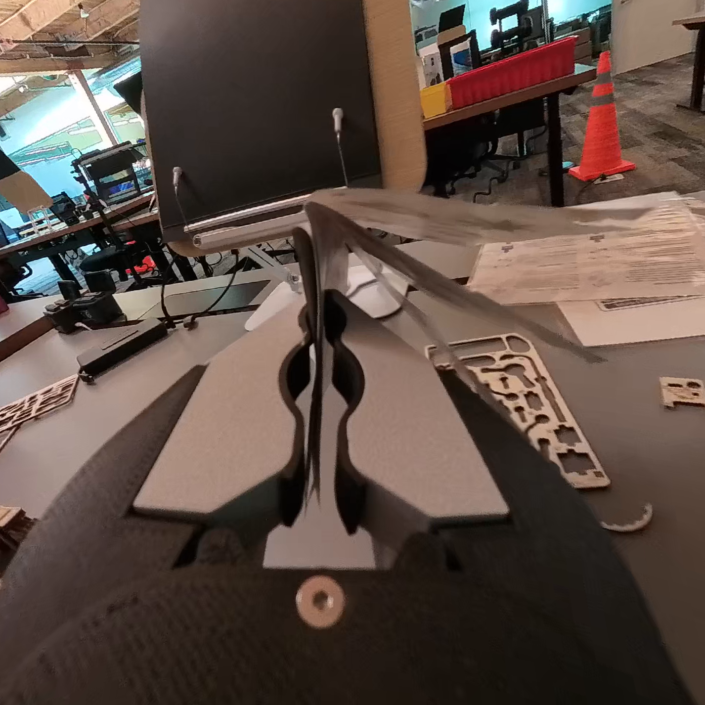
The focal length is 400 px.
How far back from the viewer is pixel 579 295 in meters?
0.404

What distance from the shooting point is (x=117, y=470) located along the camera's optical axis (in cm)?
6.9

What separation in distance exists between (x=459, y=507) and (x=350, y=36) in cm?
44.1

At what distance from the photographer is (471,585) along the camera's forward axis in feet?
0.181

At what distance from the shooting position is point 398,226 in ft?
0.400

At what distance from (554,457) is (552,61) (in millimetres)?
1591

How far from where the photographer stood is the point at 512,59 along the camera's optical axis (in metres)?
1.340

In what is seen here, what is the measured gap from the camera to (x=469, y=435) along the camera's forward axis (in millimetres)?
81

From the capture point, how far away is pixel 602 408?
0.289 metres

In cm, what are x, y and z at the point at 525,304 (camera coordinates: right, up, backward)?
(17.3, 5.2, -41.6)

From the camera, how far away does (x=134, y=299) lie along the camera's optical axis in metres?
0.822

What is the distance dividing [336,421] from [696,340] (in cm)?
27.8

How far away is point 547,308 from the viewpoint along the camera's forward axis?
1.312ft

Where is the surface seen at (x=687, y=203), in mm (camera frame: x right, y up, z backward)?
(398, 182, -498)

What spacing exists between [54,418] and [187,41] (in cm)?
48.7

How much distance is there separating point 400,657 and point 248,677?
17 millimetres

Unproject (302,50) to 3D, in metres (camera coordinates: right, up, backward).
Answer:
(-0.051, 0.307, -0.378)

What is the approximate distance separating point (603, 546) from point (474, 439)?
0.95 inches
